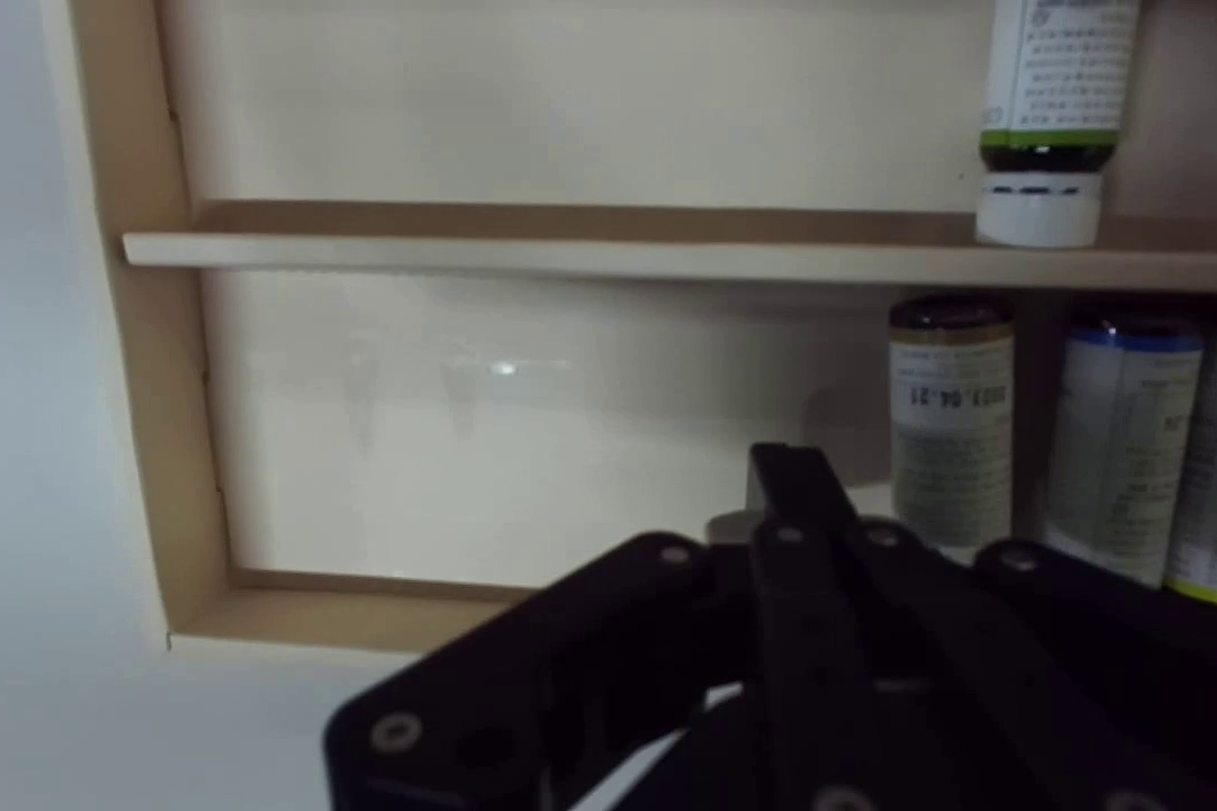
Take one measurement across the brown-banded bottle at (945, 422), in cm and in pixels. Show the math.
True size ≈ 2.4 cm
Edges: (891, 423), (1012, 421)
Size in pixels = √((1012 − 891)² + (423 − 421)²) = 121 px
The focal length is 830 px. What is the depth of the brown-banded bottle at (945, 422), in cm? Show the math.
Distance = focal length × true size ÷ size in pixels = 830 × 2.4 ÷ 121 = 16.5 cm
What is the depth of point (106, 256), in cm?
17.2
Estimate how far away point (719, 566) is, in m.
0.128
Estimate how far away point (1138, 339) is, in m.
0.158
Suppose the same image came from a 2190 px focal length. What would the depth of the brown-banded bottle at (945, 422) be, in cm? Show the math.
Distance = focal length × true size ÷ size in pixels = 2190 × 2.4 ÷ 121 = 43.4 cm
